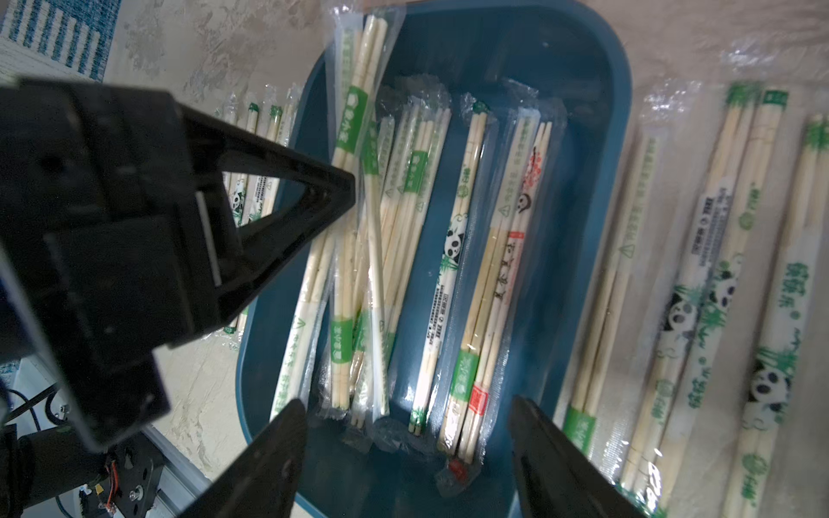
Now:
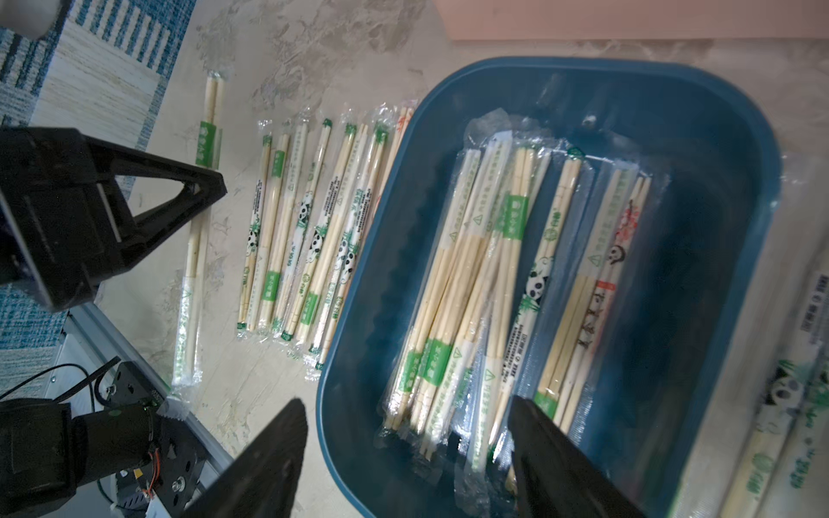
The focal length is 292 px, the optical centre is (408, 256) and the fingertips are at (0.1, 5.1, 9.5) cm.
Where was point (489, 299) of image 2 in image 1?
[406, 261]
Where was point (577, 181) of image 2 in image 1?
[484, 134]
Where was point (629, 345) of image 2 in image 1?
[539, 291]
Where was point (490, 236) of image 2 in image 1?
[403, 198]
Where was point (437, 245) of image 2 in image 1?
[359, 216]
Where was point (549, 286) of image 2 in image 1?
[465, 243]
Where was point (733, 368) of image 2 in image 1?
[637, 300]
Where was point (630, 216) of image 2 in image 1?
[534, 163]
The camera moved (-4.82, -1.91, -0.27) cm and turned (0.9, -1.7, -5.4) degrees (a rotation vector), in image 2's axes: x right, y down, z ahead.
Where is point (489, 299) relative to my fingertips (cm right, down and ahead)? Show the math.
Match in image 1: (406, 261)
Lens distortion: small
Corrected for the turn = (406, 261) rotated by (-0.9, 1.7, 5.4) degrees = (414, 266)
Parallax in x = 414 - 489 = -75 px
Pixels from centre = 414 - 408 = 6 px
Depth = (focal length × move right - pixels from centre × move ahead) / parallax = (292 × (-4.82) - 6 × (-0.27)) / (-75) = (-1407.44 - (-1.62)) / (-75) = -1405.82 / (-75) = 18.7 cm
Right of the camera ≈ 5.2 cm
Down from the camera ≈ 2.6 cm
Offset = (right, down, depth) - fingertips = (5.2, 2.6, 18.7) - (0.1, 5.1, 9.5) = (5.1, -2.5, 9.2) cm
If I closed now, would that point be between the fingertips? no
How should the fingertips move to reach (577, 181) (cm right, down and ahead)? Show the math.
Match in image 1: (484, 134)
Lens distortion: small
Corrected for the turn = (484, 134) rotated by (-0.9, 1.7, 5.4) degrees = (504, 146)
Parallax in x = 504 - 577 = -73 px
Pixels from centre = 504 - 408 = 96 px
Depth = (focal length × move right - pixels from centre × move ahead) / parallax = (292 × (-4.82) - 96 × (-0.27)) / (-73) = (-1407.44 - (-25.92)) / (-73) = -1381.52 / (-73) = 18.9 cm
Right of the camera ≈ 11.0 cm
Down from the camera ≈ -4.6 cm
Offset = (right, down, depth) - fingertips = (11.0, -4.6, 18.9) - (0.1, 5.1, 9.5) = (10.9, -9.7, 9.4) cm
If I closed now, would that point be between the fingertips? no
